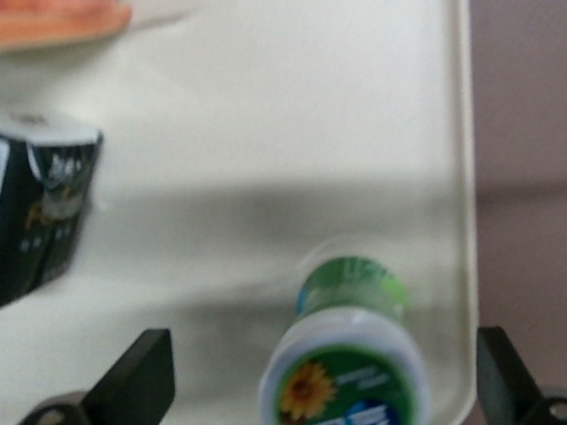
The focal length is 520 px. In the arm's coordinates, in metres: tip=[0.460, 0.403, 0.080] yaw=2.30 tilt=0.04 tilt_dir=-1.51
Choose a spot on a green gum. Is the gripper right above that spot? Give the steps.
Green gum: pixel (343, 401)
Spot straight below the gripper: (332, 319)
Gap right in the picture ~ 0.004 m
Gap up in the picture ~ -0.025 m
Picture right, in the arm's axes = (cos(yaw), sin(yaw)) = (cos(2.30), sin(2.30)) = (-0.666, 0.746)
Picture up, in the arm's axes = (-sin(yaw), cos(yaw)) = (-0.746, -0.666)
Move = gap right * picture right + gap up * picture up = 0.004 * (-0.666, 0.746) + (-0.025) * (-0.746, -0.666) = (0.016, 0.020) m
New position = tip + move = (0.460, 0.403) + (0.016, 0.020) = (0.476, 0.423) m
Distance to move = sqrt(0.016**2 + 0.020**2) = 0.026 m
Lined up (within 0.02 m)? 0.026 >= 0.02, so no
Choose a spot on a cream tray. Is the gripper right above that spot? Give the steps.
Cream tray: pixel (328, 35)
Spot straight below the gripper: (332, 319)
Gap right in the picture ~ -0.007 m
Gap up in the picture ~ 0.099 m
Picture right, in the arm's axes = (cos(yaw), sin(yaw)) = (cos(2.30), sin(2.30)) = (-0.666, 0.746)
Picture up, in the arm's axes = (-sin(yaw), cos(yaw)) = (-0.746, -0.666)
Move = gap right * picture right + gap up * picture up = -0.007 * (-0.666, 0.746) + 0.099 * (-0.746, -0.666) = (-0.069, -0.071) m
New position = tip + move = (0.460, 0.403) + (-0.069, -0.071) = (0.391, 0.332) m
Distance to move = sqrt((-0.069)**2 + (-0.071)**2) = 0.099 m
Lined up (within 0.02 m)? 0.099 >= 0.02, so no
